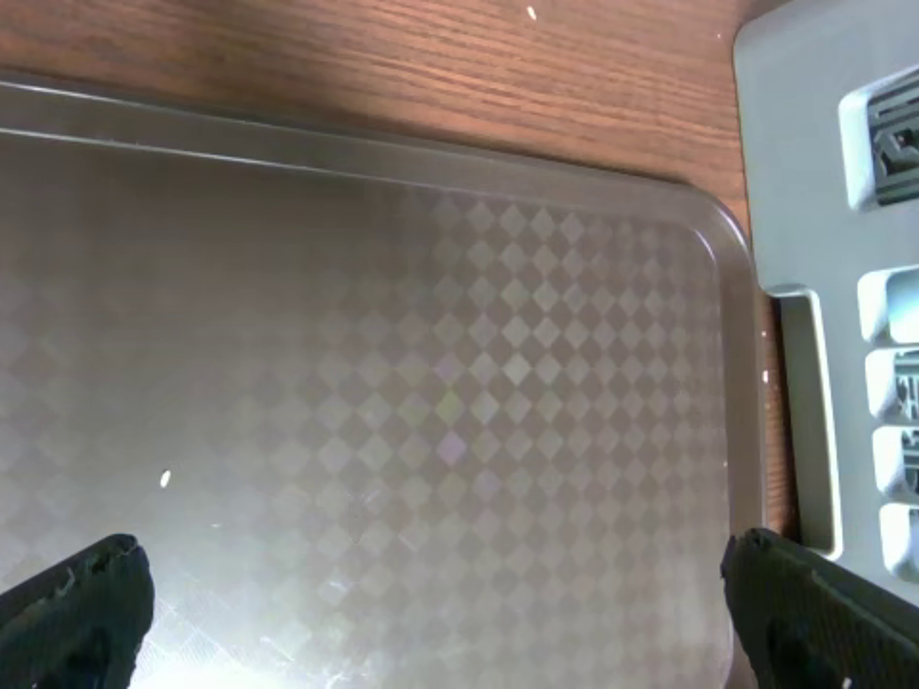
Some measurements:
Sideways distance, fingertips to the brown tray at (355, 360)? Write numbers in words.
Left by three centimetres.
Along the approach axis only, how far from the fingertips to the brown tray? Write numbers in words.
Sixteen centimetres.
